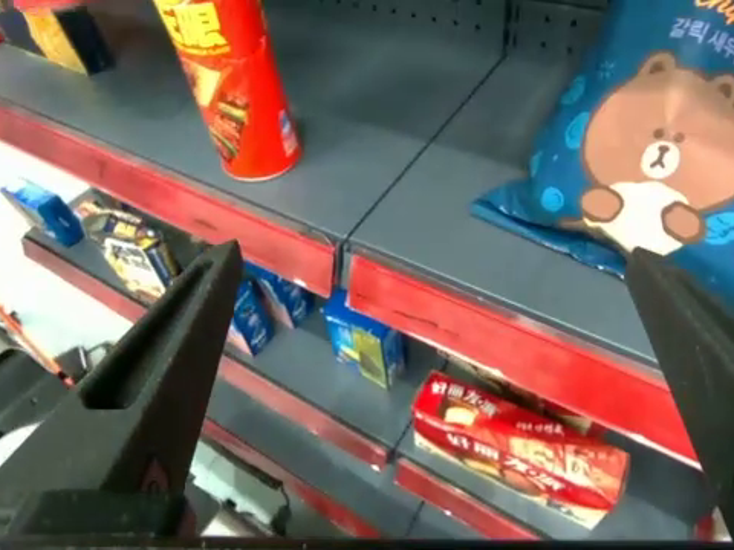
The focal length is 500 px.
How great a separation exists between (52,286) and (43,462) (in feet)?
6.77

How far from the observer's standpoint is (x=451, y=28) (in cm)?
50.1

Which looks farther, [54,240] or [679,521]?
[54,240]

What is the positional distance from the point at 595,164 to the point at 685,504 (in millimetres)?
497

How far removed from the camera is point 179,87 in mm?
509

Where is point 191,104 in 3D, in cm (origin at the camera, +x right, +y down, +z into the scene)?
(-16.4, -16.2, 48.7)

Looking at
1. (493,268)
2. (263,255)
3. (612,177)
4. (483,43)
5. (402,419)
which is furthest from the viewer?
(402,419)

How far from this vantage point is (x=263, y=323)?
2.548ft

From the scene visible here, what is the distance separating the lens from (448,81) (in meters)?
0.46

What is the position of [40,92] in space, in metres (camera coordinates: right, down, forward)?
(-0.330, -0.187, 0.535)

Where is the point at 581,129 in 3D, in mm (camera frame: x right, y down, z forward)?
(120, -82, 270)

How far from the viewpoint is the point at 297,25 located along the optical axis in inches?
22.05

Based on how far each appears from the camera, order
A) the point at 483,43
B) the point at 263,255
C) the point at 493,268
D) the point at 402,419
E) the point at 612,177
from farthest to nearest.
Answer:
the point at 402,419
the point at 483,43
the point at 263,255
the point at 493,268
the point at 612,177

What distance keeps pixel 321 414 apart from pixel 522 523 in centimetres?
29.9

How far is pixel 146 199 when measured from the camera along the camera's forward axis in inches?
17.92

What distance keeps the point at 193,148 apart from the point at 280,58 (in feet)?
0.49

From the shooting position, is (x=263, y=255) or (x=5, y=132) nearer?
(x=263, y=255)

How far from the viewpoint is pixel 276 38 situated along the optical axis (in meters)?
0.55

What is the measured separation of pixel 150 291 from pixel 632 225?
30.25 inches

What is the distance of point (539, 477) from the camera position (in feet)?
1.76

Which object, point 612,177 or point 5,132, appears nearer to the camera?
point 612,177

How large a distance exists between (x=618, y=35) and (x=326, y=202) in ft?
0.72

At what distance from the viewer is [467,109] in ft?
1.41
